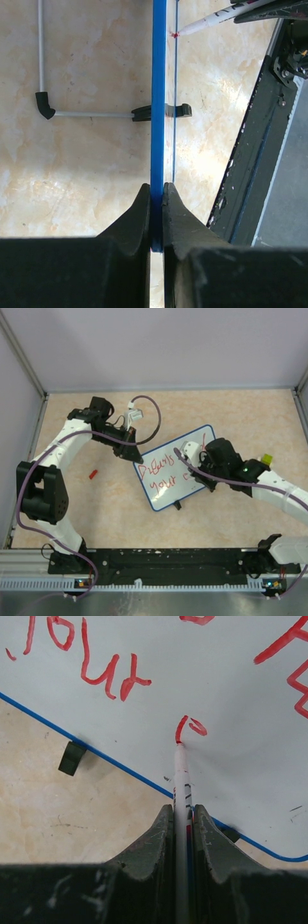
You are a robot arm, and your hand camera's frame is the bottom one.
**How far does the short new red stroke at (180, 731) lie from the point of view of this shot?**
0.183 m

**Estimate the distance from the camera to the white marker pen at (181, 780).**
0.154 m

**From the camera's point of view, is the spot at (7, 785) or the spot at (286, 725) farther away?**
The spot at (7, 785)

**Please compare the spot at (103, 811) and the spot at (197, 709) and say which is nearer to the camera.**
The spot at (197, 709)

**From where this photo was taken, how far away is the spot at (294, 860)?**
0.235 m

**Depth estimate for the spot at (283, 779), please.**
0.174 m

**How far away does the spot at (115, 634) sit from the point where this was shot?**
0.151 m

